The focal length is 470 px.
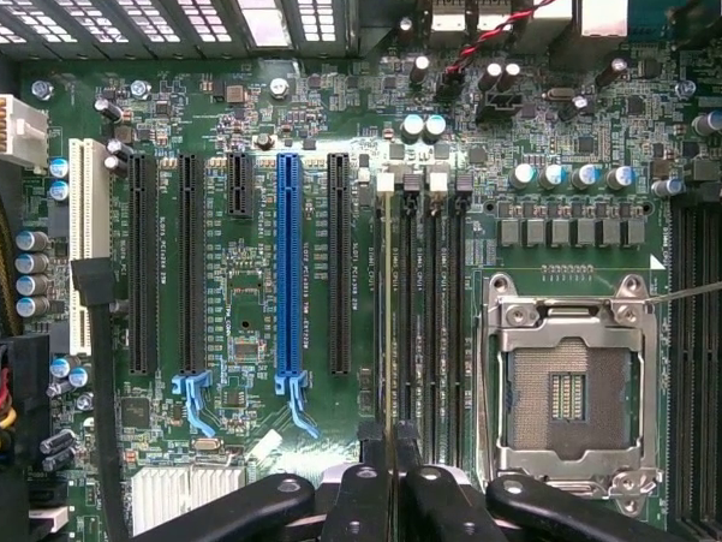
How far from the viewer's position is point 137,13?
167mm

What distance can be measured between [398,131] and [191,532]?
0.164m

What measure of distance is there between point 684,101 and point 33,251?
0.282 metres

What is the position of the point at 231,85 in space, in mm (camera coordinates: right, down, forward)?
(-55, -78, 200)

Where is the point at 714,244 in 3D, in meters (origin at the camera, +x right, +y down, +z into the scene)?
(0.148, -0.011, 0.198)

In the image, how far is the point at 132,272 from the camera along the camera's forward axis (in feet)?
0.642

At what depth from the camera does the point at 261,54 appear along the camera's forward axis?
0.198 meters

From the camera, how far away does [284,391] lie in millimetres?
187

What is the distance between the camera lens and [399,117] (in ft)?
0.657

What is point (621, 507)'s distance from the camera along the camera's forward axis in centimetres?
19.6

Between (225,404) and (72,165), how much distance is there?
11.4 cm

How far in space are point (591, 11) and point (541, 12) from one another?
0.018 meters

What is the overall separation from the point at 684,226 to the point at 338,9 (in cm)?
16.4

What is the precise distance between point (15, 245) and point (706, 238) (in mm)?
288

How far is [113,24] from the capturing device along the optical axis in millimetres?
174

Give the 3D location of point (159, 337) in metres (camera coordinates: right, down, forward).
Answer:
(-0.086, 0.028, 0.199)

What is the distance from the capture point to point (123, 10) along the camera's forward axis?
6.48 inches

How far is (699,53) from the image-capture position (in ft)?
0.662
